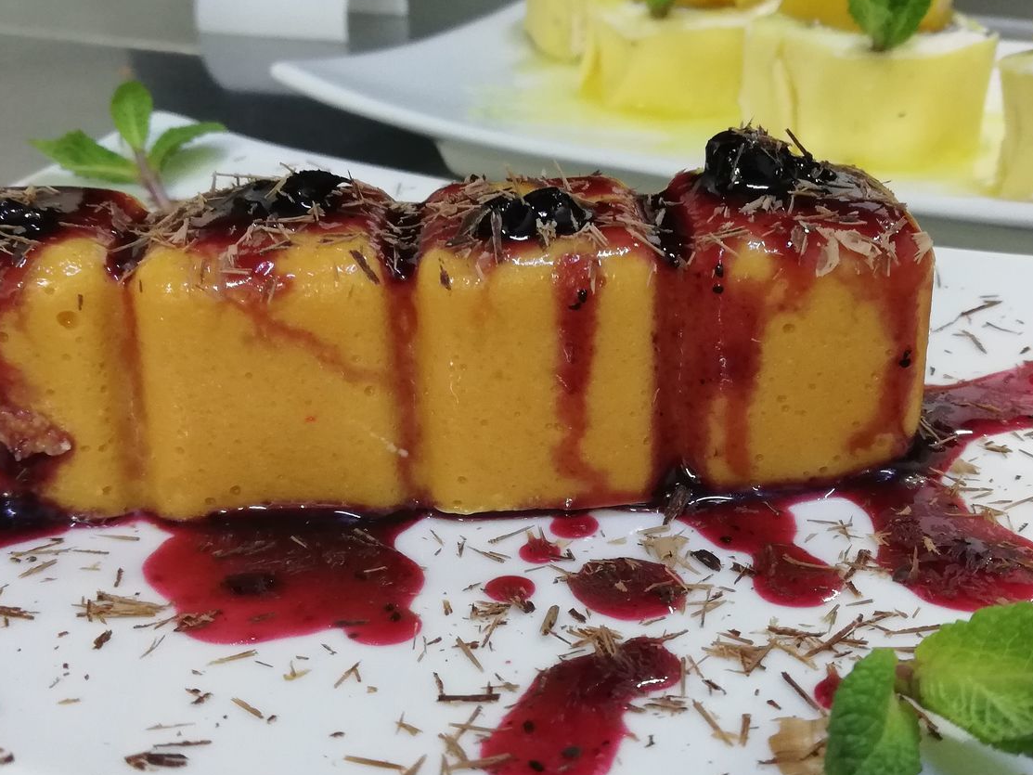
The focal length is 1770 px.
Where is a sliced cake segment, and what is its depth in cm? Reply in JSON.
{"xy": [791, 318], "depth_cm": 31.8}
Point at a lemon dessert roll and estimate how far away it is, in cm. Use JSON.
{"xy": [876, 50], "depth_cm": 42.3}
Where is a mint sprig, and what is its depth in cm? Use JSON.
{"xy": [980, 694], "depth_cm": 27.0}
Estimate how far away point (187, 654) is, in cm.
29.1
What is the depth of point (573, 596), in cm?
30.4
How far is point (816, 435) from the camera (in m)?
0.327
